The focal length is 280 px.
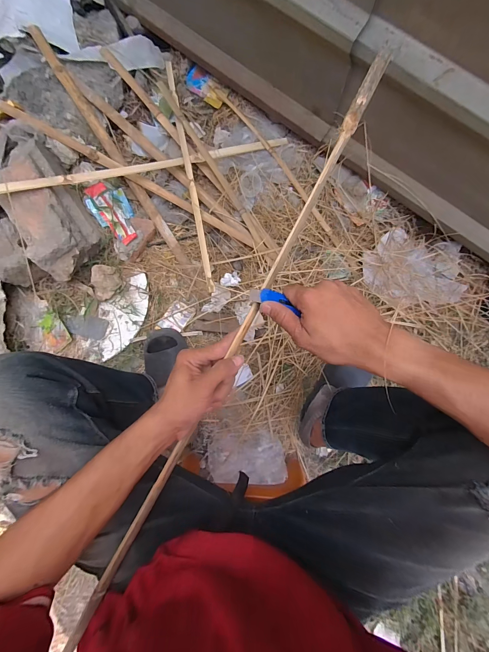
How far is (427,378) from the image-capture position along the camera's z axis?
0.272 m

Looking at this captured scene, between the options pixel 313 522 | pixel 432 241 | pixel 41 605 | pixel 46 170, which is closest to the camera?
pixel 41 605

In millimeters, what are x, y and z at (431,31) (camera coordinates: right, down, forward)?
(364, -576, 506)

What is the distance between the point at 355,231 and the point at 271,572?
2.646 ft

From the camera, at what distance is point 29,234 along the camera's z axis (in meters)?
0.695

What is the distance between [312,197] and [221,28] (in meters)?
0.802

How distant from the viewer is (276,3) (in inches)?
22.01

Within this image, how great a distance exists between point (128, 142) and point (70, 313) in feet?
1.704

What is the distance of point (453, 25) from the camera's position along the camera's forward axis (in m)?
0.485

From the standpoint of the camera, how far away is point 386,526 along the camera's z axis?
37.1 cm

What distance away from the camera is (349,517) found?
0.410 meters

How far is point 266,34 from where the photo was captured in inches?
26.87

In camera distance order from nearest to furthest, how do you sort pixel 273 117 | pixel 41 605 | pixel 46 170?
pixel 41 605 < pixel 46 170 < pixel 273 117

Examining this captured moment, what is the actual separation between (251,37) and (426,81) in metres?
0.489

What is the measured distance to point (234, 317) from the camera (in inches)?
31.57

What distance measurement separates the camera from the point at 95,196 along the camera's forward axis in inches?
31.10

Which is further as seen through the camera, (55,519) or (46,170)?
(46,170)

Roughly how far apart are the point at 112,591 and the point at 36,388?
320mm

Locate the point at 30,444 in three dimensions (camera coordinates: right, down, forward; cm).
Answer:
(-23.9, 12.9, 32.7)

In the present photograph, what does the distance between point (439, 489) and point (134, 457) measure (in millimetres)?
353

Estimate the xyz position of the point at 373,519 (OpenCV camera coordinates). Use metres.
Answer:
(0.170, 0.250, 0.384)

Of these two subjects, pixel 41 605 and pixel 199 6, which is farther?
pixel 199 6

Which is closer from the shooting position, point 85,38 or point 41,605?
point 41,605
